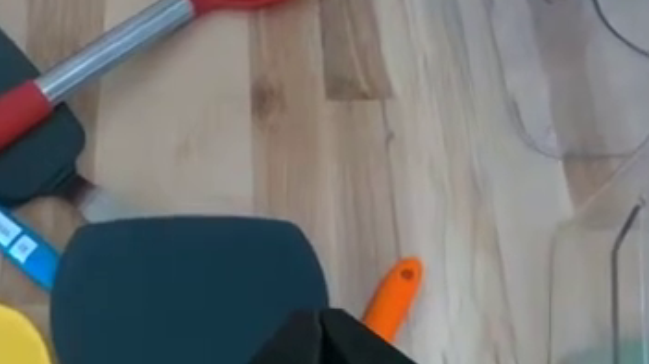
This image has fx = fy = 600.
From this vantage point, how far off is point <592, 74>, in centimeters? 37.9 centimeters.
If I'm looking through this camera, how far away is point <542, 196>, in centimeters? 34.4 centimeters.
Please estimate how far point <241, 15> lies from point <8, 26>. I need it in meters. 0.140 meters.
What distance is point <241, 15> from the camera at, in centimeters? 37.0 centimeters.
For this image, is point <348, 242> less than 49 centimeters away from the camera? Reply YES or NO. YES.
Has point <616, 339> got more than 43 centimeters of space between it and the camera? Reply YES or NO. NO.
